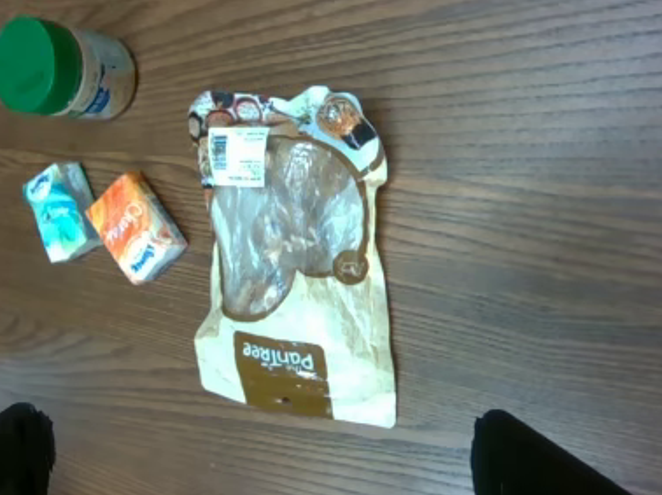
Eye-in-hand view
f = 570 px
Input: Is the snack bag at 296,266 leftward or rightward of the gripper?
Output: Right, as far as I can tell.
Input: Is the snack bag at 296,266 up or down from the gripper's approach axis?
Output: You'd move down.
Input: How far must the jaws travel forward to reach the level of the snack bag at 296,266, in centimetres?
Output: 25.5cm in the pointing direction.
